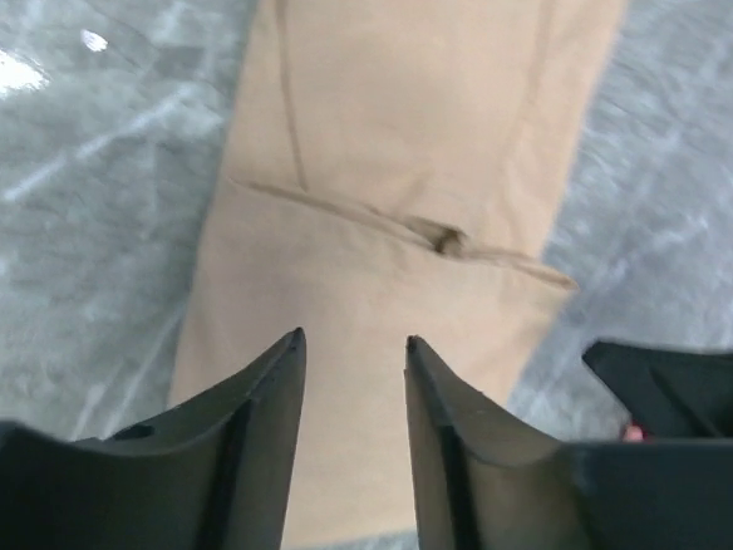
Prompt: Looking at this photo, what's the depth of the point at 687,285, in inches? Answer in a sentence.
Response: The range from the camera to the point at 687,285 is 19.7 inches.

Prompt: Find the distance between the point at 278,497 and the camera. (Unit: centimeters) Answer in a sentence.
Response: From the viewpoint of this photo, the point at 278,497 is 10.8 centimeters away.

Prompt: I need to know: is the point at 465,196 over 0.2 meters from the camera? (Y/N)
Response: Y

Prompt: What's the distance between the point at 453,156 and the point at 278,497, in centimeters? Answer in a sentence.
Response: Between the point at 453,156 and the point at 278,497, the distance is 22.8 centimeters.

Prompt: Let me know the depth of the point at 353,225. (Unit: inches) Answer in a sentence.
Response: The point at 353,225 is at a depth of 10.4 inches.

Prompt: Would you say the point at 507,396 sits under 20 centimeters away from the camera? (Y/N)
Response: N

